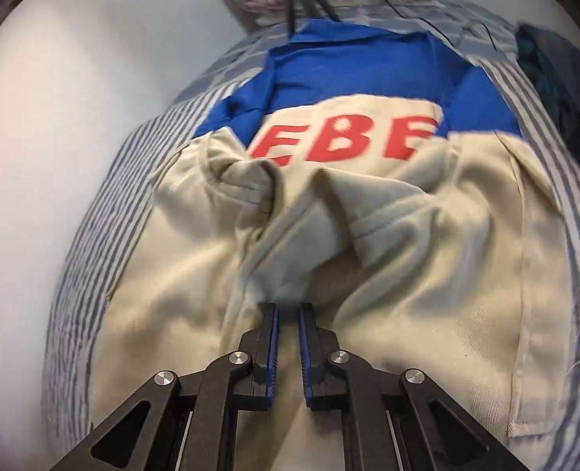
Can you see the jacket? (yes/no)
yes
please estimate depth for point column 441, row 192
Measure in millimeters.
109mm
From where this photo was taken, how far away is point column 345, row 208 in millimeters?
99mm
